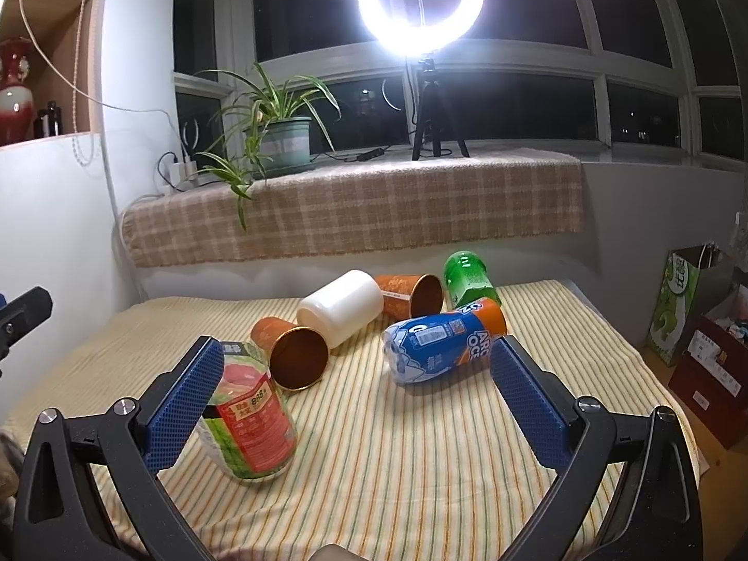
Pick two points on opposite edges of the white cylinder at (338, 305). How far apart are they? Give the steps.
True span ≈ 6.7 cm
Edge pixels: (324, 285), (357, 330)
Span in pixels = √((357 − 324)² + (330 − 285)²) = 56 px
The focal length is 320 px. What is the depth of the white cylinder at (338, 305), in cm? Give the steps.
Distance from the camera = focal length × true span / span in pixels = 320 × 6.7 / 56 = 38.3 cm
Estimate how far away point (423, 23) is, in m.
0.488
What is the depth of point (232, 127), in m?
1.185
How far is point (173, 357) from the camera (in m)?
0.379
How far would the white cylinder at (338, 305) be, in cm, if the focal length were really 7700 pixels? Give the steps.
Distance from the camera = focal length × true span / span in pixels = 7700 × 6.7 / 56 = 921.2 cm
